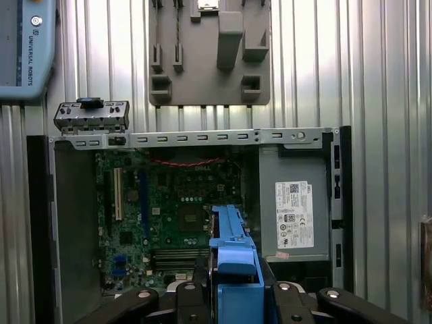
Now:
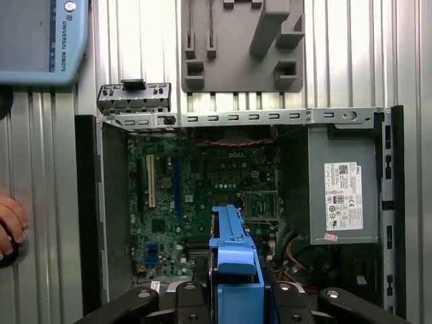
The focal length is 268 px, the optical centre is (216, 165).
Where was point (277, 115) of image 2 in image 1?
[226, 136]
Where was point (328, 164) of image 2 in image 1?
[279, 183]
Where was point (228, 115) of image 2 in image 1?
[177, 136]
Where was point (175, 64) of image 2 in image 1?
[143, 77]
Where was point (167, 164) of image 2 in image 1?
[133, 177]
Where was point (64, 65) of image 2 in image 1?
[31, 79]
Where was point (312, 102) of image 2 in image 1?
[279, 113]
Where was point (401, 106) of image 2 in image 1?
[349, 127]
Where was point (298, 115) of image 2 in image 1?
[246, 135]
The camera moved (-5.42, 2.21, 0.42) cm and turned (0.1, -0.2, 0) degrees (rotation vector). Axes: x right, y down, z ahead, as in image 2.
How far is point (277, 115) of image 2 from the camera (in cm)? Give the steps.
In image 1: (226, 136)
Lens distortion: small
Corrected for the turn = (226, 136) rotated by (-0.1, 0.2, 0) degrees = (227, 136)
Shift in x = 227 - 277 = -50 px
Pixels from centre = 227 - 216 = 11 px
Depth = (focal length * move right - pixels from centre * move ahead) / shift = (268 * (-5.42) - 11 * 0.42) / (-50) = (-1452.56 - 4.62) / (-50) = -1457.18 / (-50) = 29.1 cm
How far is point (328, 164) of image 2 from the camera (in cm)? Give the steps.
In image 1: (279, 183)
Lens distortion: small
Corrected for the turn = (279, 183) rotated by (-0.1, 0.2, 0) degrees = (280, 183)
Shift in x = 280 - 328 = -48 px
Pixels from centre = 280 - 216 = 64 px
Depth = (focal length * move right - pixels from centre * move ahead) / shift = (268 * (-5.42) - 64 * 0.42) / (-48) = (-1452.56 - 26.88) / (-48) = -1479.44 / (-48) = 30.8 cm
